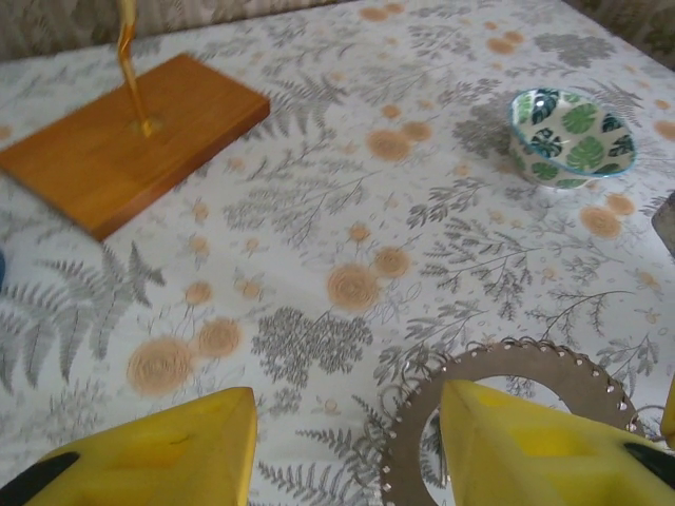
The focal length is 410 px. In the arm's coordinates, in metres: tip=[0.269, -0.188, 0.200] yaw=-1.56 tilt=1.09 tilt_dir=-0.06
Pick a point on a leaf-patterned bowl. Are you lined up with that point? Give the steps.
Leaf-patterned bowl: pixel (571, 142)
Spot straight below the gripper: (307, 495)
Gap right in the picture ~ 0.262 m
Gap up in the picture ~ 0.321 m
Picture right, in the arm's axes = (cos(yaw), sin(yaw)) = (cos(-1.56), sin(-1.56)) = (0.011, -1.000)
Picture up, in the arm's axes = (-sin(yaw), cos(yaw)) = (1.000, 0.011)
Move = gap right * picture right + gap up * picture up = 0.262 * (0.011, -1.000) + 0.321 * (1.000, 0.011) = (0.324, -0.258) m
Target = tip + move = (0.269, -0.188) + (0.324, -0.258) = (0.593, -0.446) m
Distance to move = sqrt(0.324**2 + (-0.258)**2) = 0.414 m
Lined up (within 0.02 m)? 0.414 >= 0.02, so no
